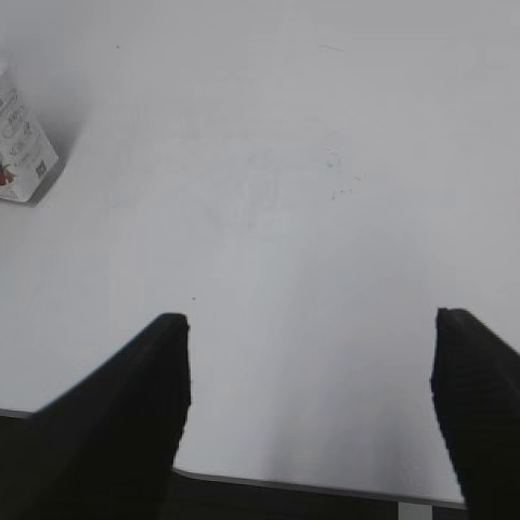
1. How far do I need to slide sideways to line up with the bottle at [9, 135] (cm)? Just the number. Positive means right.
-22.2
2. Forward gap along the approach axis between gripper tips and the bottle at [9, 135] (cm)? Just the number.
30.2
